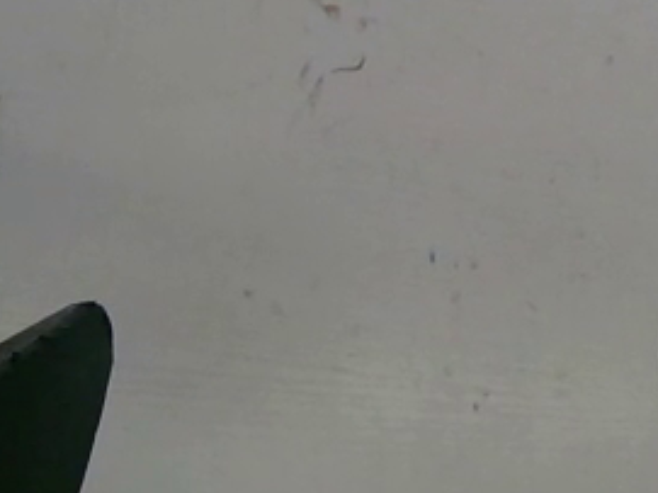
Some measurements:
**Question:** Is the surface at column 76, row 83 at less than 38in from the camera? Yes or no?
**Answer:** yes

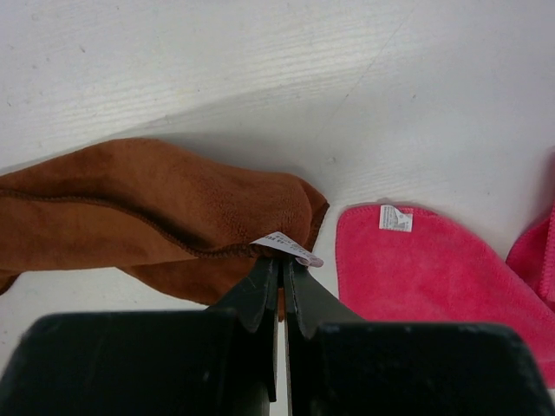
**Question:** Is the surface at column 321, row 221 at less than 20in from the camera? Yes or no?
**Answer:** yes

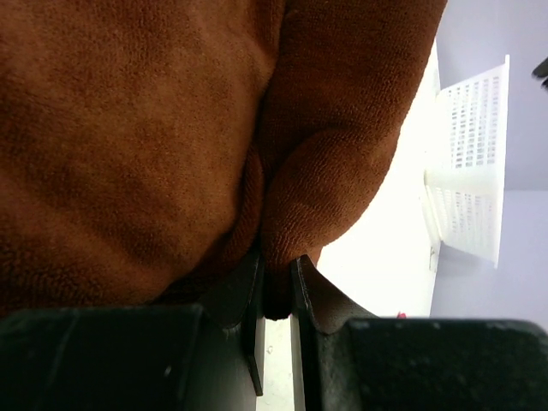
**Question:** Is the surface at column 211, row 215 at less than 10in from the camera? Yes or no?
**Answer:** yes

